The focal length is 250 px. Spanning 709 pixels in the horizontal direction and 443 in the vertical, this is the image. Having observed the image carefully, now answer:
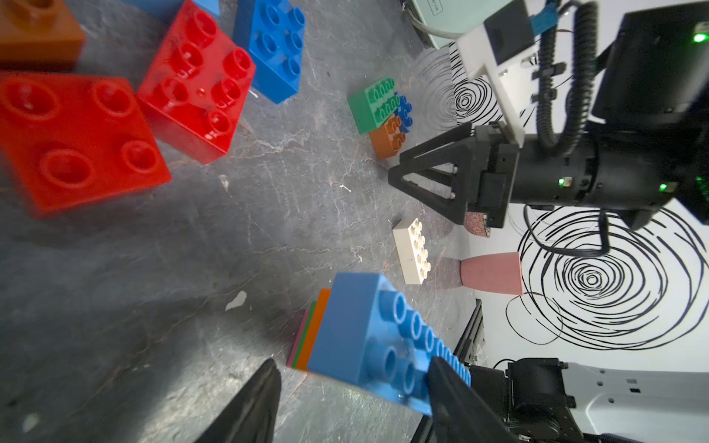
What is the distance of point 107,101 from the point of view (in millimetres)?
73

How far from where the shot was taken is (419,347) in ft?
0.33

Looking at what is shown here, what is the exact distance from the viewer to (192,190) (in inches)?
4.24

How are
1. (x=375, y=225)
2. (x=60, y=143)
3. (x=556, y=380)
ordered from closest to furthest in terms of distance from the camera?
1. (x=60, y=143)
2. (x=375, y=225)
3. (x=556, y=380)

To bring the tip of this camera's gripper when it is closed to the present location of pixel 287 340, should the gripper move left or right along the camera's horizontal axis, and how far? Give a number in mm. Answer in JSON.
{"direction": "left", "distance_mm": 37}

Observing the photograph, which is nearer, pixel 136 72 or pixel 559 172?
pixel 136 72

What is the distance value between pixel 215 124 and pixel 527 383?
0.47 meters

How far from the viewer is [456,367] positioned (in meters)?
0.14

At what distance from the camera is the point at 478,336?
605 mm

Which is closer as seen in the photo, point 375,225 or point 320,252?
point 320,252

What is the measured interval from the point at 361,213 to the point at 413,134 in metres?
0.20

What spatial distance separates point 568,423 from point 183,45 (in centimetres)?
50.1

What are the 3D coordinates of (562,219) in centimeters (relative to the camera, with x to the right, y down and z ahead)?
(49.5, -1.1, 57.9)

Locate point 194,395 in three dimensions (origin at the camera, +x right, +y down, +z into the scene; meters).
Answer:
(-0.064, 0.066, 0.101)

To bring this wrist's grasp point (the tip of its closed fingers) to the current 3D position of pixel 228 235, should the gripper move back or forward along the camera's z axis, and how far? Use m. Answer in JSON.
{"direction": "forward", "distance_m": 0.024}

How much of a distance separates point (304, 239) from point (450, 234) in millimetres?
386

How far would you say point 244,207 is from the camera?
5.02 inches

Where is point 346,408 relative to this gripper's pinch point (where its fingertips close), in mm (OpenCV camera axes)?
(-4, 74, 84)

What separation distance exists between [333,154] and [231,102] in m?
0.10

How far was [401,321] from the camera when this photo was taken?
86 millimetres

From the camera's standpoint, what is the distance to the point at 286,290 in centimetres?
14.5

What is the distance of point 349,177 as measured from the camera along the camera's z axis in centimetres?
20.9

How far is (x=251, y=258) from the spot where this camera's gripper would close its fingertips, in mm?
70

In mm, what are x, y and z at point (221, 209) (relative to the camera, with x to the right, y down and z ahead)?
(-62, -7, 118)

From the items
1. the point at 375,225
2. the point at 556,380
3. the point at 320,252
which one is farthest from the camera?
the point at 556,380

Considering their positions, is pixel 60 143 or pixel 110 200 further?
pixel 110 200

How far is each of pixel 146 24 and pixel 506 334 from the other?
32.06 inches
